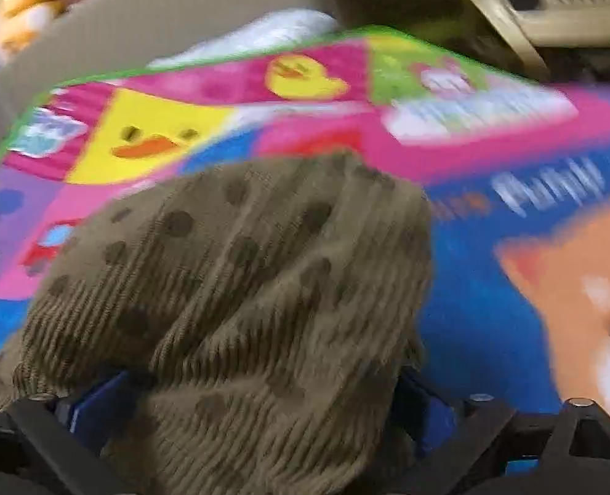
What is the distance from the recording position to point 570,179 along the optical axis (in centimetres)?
21.8

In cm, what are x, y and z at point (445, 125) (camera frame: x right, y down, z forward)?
(9.8, -8.5, 29.9)

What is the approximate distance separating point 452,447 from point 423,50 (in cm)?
75.6

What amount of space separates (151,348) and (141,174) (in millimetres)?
426

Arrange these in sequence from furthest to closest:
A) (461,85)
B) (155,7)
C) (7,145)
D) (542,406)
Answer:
(155,7), (461,85), (7,145), (542,406)

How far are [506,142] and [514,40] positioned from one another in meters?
0.57

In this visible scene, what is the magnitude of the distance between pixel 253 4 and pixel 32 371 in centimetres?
122.2

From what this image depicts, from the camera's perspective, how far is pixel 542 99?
0.943ft

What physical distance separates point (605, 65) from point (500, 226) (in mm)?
709

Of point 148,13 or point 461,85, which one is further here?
point 148,13

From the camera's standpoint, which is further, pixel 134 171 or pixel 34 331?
pixel 134 171

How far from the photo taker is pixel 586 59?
25.98 inches

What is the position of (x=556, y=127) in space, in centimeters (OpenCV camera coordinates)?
(16.3, -7.7, 25.6)

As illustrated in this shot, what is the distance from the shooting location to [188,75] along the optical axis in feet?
2.17

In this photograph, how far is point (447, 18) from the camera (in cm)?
122.3

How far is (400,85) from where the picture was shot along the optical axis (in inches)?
25.01

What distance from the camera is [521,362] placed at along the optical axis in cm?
15.7

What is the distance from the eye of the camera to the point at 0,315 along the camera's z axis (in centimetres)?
33.8

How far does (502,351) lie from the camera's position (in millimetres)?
164

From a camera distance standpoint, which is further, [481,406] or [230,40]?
[230,40]

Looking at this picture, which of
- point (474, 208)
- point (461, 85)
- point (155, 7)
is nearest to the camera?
point (474, 208)

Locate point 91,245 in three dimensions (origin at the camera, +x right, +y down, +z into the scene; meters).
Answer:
(-0.062, -0.001, 0.123)

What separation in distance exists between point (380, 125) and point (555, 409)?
0.24 m
